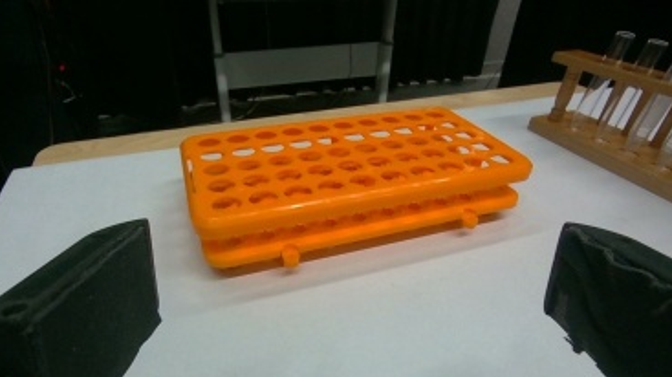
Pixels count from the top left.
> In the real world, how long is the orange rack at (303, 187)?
Around 9.4 inches long.
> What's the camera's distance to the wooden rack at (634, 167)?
The wooden rack at (634, 167) sits about 14.2 inches away.
